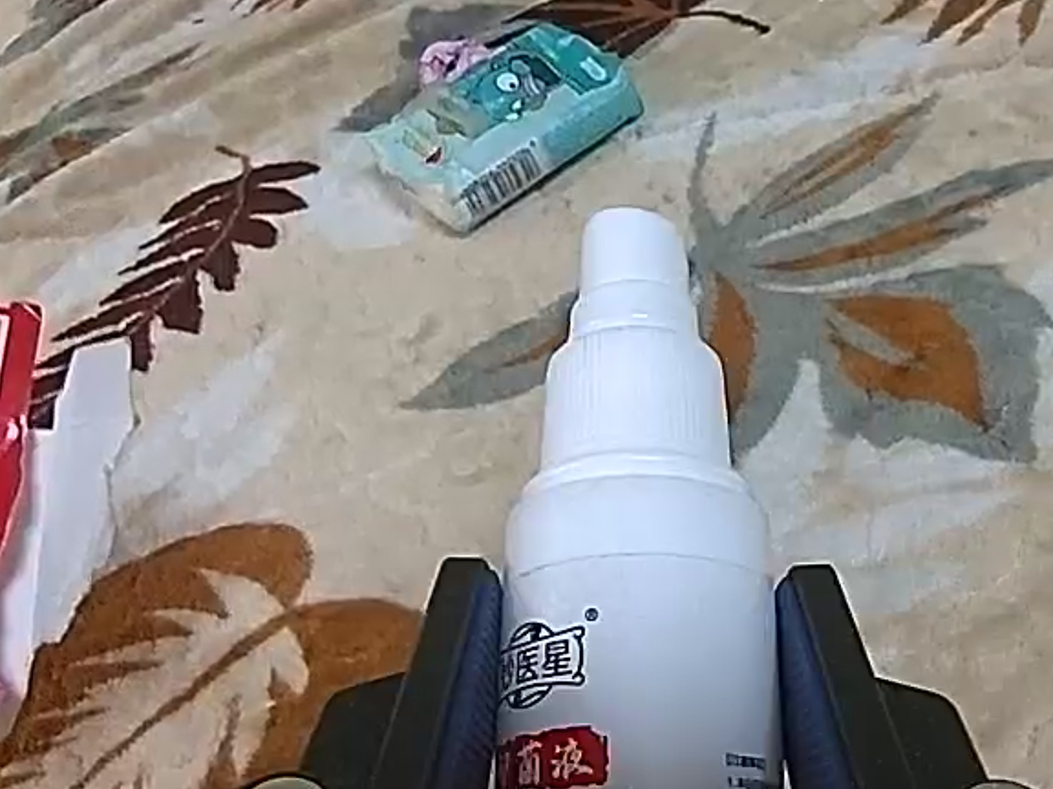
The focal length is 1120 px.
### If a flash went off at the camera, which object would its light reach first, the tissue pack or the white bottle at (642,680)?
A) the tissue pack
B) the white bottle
B

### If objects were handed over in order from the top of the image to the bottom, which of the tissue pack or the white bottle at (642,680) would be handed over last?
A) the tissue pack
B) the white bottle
B

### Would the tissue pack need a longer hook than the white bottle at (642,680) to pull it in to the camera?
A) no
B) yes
B

